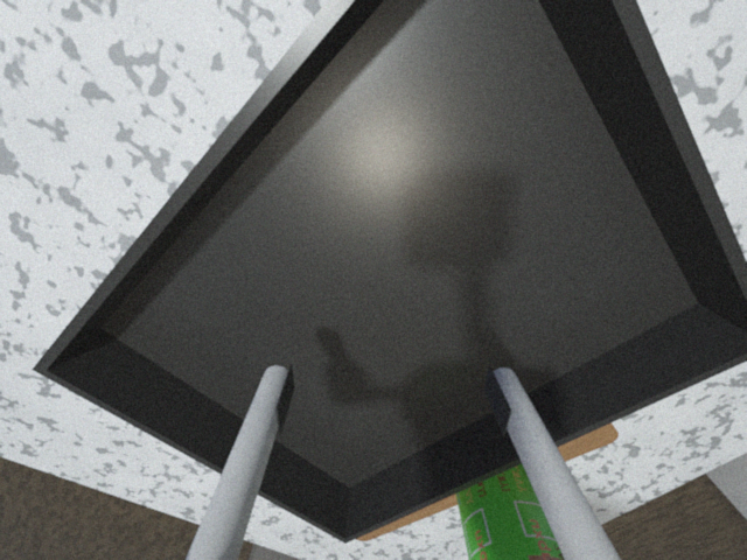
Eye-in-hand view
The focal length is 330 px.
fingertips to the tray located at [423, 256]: right: 2.2 centimetres; up: 3.5 centimetres; forward: 6.2 centimetres
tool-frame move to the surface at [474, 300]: right: 5.6 centimetres; up: 0.5 centimetres; forward: 6.2 centimetres
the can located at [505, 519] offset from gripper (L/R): right: 8.9 centimetres
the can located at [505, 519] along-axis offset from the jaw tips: 2.1 centimetres
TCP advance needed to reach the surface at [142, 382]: 5.3 centimetres
